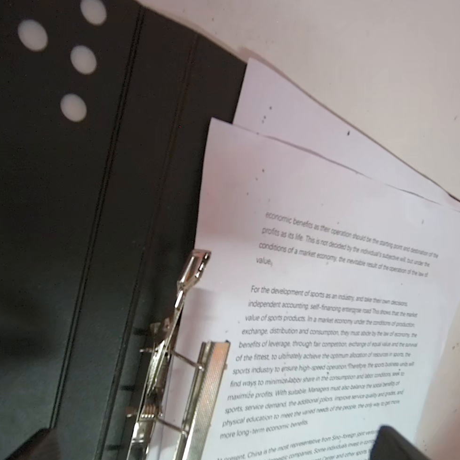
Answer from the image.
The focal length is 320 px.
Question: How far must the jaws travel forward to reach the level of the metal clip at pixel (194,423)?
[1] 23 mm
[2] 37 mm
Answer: [1] 23 mm

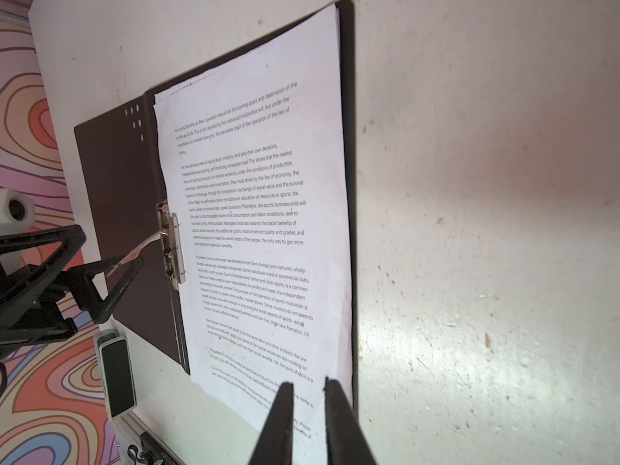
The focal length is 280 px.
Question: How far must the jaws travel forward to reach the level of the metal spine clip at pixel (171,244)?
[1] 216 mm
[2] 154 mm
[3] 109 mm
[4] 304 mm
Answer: [1] 216 mm

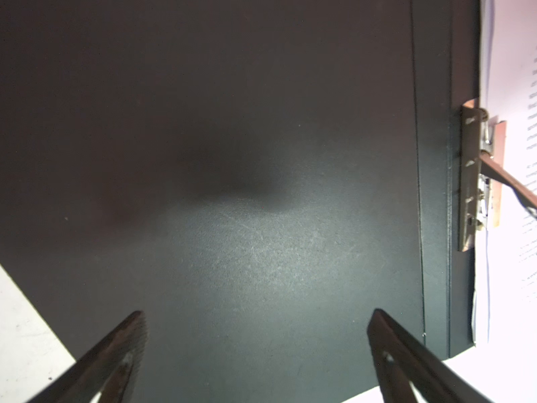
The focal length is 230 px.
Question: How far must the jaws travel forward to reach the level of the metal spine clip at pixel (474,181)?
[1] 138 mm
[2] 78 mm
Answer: [2] 78 mm

